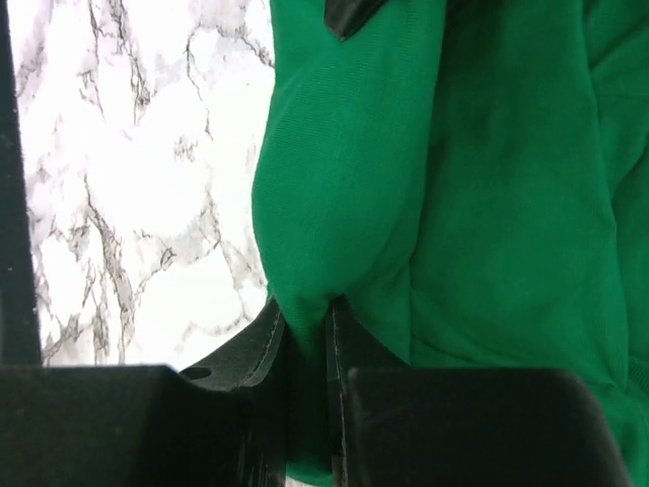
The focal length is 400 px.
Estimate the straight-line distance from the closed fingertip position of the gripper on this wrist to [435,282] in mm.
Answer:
49

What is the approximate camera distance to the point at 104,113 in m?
0.233

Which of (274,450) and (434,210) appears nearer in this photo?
(274,450)

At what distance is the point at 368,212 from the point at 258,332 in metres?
0.044

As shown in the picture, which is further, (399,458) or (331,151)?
(331,151)

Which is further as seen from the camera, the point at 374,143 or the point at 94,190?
the point at 94,190

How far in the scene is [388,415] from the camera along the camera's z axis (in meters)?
0.031

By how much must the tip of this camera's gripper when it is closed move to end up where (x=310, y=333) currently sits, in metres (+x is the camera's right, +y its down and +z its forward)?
(0.001, 0.005, -0.038)

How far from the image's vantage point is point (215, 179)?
20.6cm

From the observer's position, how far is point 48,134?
25.5 centimetres

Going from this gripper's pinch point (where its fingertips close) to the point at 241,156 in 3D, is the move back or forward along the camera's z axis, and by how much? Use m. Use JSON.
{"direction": "forward", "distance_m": 0.050}

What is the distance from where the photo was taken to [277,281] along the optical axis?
4.39 inches

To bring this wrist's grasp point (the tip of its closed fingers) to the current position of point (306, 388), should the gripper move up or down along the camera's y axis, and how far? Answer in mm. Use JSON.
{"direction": "down", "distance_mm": 20}

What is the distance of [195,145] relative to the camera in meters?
0.210

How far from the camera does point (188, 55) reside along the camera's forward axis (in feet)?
0.677

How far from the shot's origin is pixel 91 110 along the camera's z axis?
23.7 centimetres

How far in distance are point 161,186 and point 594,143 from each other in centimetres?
20.3

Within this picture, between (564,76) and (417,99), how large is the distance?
0.209 ft

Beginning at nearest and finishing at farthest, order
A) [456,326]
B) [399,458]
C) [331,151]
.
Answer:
[399,458]
[331,151]
[456,326]

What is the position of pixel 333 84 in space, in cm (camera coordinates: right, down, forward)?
(0.2, -4.4, 10.8)

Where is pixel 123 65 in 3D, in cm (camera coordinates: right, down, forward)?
(-11.6, -10.3, 22.4)

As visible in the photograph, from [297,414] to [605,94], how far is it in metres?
0.142

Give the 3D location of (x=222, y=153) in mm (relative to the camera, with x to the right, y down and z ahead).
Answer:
(-54, -47, 203)

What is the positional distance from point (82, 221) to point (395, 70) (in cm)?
22.7

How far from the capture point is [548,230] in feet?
0.456

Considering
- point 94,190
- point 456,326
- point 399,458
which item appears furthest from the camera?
point 94,190

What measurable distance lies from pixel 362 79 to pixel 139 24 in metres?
0.177
